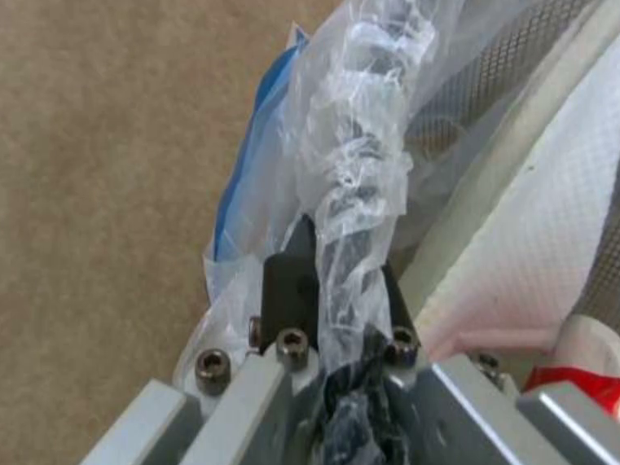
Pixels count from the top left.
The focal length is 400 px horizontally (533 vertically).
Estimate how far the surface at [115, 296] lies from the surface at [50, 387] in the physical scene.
80 millimeters
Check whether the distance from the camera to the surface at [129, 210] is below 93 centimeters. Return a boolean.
true
